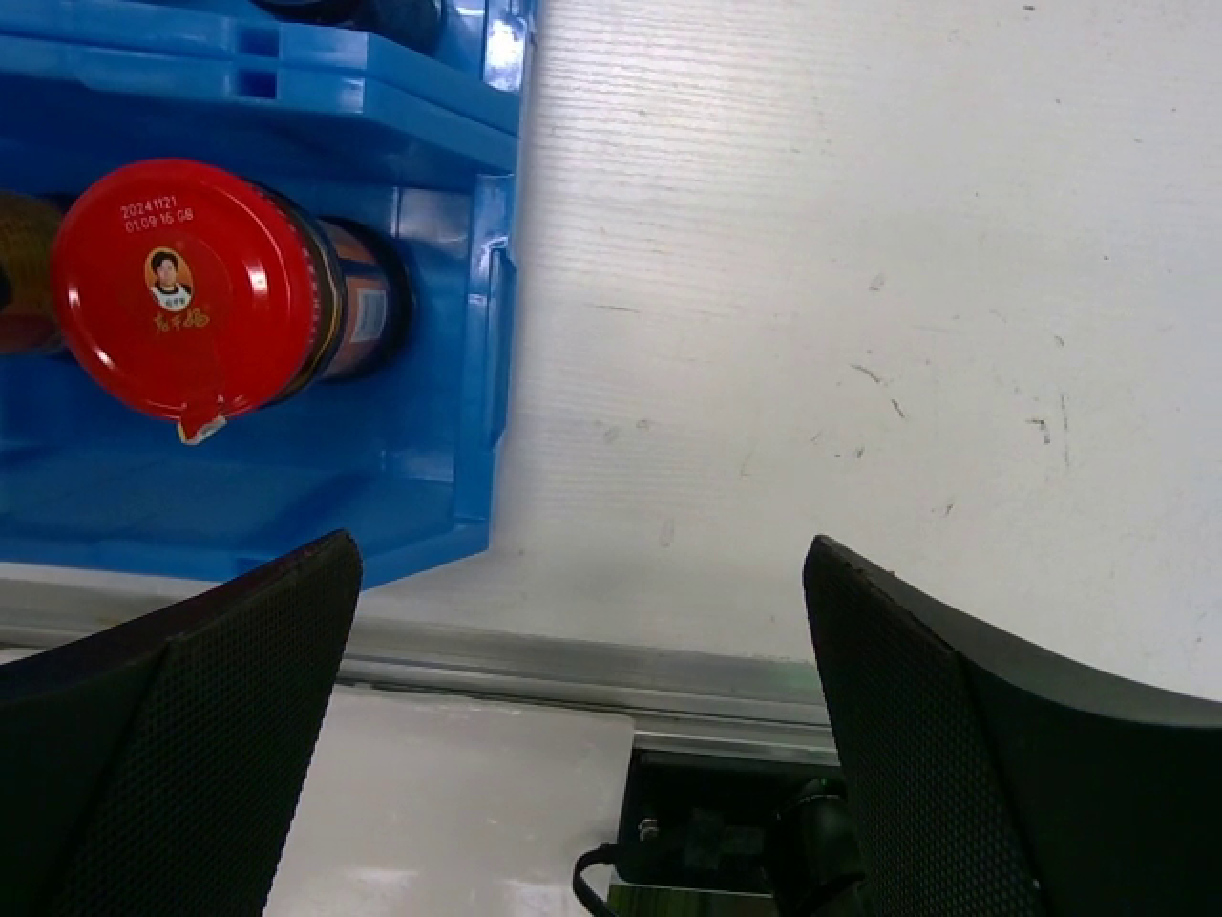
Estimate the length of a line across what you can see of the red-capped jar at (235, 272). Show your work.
Actual size ~ 6.3 cm
Endpoints: (174, 420), (269, 191)
Apparent size = sqrt((269 - 174)**2 + (420 - 191)**2) = 248 px
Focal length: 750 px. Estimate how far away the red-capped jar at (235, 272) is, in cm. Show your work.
Depth = focal length * actual size / apparent size = 750 * 6.3 / 248 = 19.1 cm
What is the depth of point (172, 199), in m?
0.182
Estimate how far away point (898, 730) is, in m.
0.100
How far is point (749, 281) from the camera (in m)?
0.325
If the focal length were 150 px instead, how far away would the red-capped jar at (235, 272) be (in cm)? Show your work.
Depth = focal length * actual size / apparent size = 150 * 6.3 / 248 = 3.8 cm
